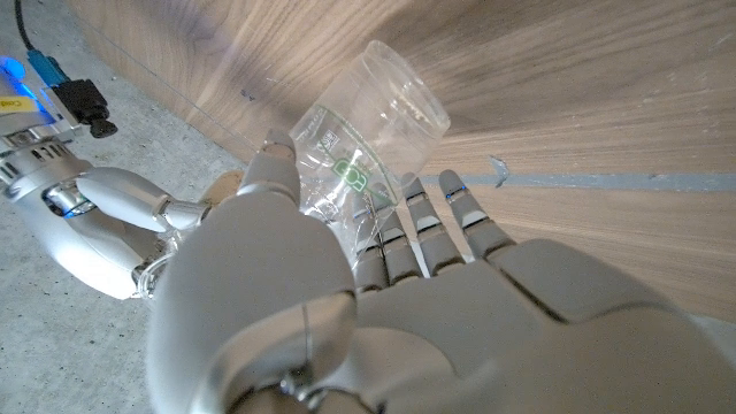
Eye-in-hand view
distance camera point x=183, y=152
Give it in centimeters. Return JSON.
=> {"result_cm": 76.2}
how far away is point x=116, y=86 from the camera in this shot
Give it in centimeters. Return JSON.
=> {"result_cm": 65.7}
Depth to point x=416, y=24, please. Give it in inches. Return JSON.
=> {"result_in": 7.0}
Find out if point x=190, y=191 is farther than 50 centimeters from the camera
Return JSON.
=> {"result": true}
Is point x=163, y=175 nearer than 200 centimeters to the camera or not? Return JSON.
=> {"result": true}
